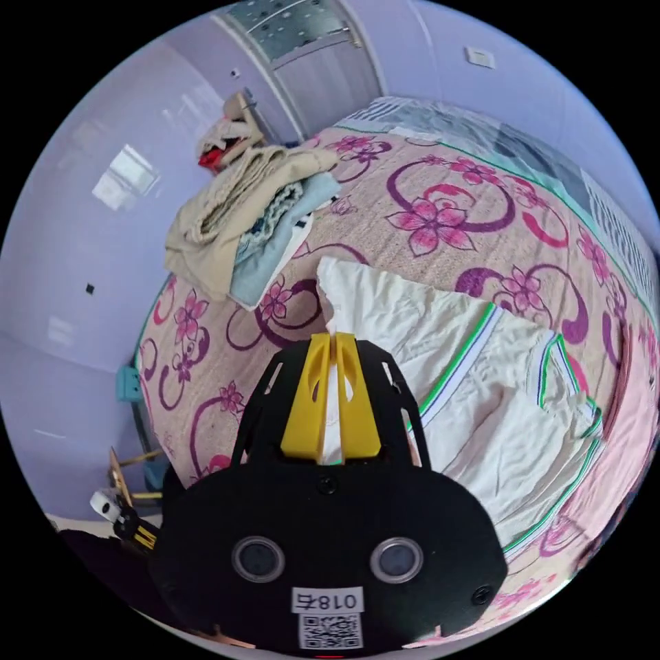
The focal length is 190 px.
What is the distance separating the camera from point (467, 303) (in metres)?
0.20

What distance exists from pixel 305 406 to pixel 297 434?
1.3 centimetres

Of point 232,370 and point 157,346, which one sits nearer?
point 232,370

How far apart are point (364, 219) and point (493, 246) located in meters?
0.21

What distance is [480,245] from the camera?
0.712 ft

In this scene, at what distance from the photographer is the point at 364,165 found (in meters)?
0.34

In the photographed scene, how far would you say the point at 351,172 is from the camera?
34.1cm

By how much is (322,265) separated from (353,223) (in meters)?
0.11

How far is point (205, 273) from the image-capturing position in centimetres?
23.1

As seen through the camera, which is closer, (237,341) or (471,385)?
(471,385)

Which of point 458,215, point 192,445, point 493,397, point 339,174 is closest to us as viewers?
point 493,397

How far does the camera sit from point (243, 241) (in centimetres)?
22.7

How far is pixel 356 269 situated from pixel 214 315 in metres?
0.30

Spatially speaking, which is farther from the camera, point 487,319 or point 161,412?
point 161,412

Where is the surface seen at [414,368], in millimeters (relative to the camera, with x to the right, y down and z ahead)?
(101, 37, 220)

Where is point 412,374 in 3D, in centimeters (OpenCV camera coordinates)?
(9.9, 4.5, 21.9)

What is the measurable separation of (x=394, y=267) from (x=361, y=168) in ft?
0.96

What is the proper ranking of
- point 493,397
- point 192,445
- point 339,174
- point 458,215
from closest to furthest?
point 493,397, point 458,215, point 192,445, point 339,174

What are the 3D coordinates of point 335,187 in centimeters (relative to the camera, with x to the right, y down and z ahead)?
(0.9, -25.0, 27.0)

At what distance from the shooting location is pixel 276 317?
12.20 inches

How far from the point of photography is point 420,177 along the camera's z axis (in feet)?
0.93

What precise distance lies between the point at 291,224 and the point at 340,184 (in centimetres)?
18.6

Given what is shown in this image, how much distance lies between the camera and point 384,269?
263mm
